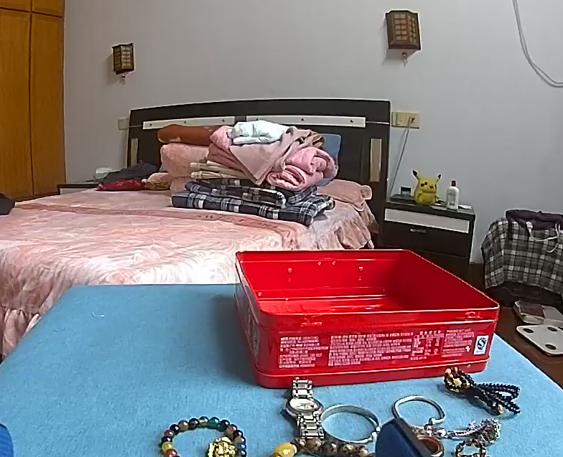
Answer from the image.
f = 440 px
The distance between the lens and the watch at [304, 412] is thirty-one centimetres.
The photo places the point at [167, 82] at a depth of three hundred ten centimetres.
The point at [177, 199] has a depth from the camera of one hundred seventy-four centimetres.
From the point at [177, 199] to the watch at [304, 412] it is one hundred fifty-two centimetres.
From the viewpoint of this photo, the point at [245, 305] is forty-four centimetres away.
The camera's distance to the point at [39, 236] comes out to one hundred sixteen centimetres.
Between the point at [477, 238] and the point at [25, 94], the lens is nearest to the point at [477, 238].
